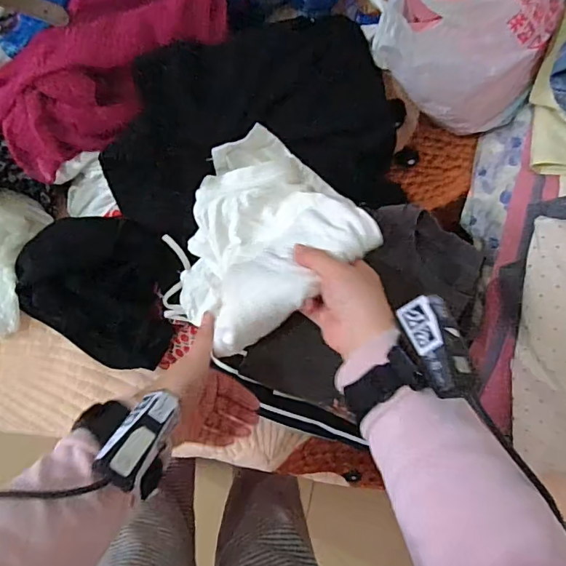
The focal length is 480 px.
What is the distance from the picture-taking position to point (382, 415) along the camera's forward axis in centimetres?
34.0

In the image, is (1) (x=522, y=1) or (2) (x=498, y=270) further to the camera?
(2) (x=498, y=270)

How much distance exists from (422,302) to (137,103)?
369mm

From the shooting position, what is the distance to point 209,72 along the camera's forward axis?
19.82 inches

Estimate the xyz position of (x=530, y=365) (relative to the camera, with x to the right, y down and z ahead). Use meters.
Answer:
(0.271, 0.090, 0.522)

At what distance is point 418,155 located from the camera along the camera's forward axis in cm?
64.3

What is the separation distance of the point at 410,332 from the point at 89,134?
1.290 feet

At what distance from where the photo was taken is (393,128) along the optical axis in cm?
62.5

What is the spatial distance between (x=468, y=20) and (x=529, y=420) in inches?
16.74

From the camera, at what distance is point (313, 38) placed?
0.55m

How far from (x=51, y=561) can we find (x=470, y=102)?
59.6 centimetres

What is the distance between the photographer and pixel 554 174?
58.0 cm

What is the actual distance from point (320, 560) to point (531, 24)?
3.682 ft

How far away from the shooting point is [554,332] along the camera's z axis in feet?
1.68

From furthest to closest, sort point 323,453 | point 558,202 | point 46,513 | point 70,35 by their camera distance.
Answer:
point 323,453, point 558,202, point 70,35, point 46,513

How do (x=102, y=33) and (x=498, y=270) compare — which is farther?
(x=498, y=270)

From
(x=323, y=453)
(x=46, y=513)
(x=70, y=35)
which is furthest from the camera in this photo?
(x=323, y=453)

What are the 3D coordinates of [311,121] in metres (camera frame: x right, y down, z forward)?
(0.034, -0.190, 0.561)

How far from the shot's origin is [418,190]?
64.3cm

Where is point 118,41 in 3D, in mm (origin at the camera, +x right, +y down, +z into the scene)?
(-165, -243, 481)

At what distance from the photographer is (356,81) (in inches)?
23.32

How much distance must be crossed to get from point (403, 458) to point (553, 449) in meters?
0.28

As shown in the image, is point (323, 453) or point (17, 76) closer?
point (17, 76)
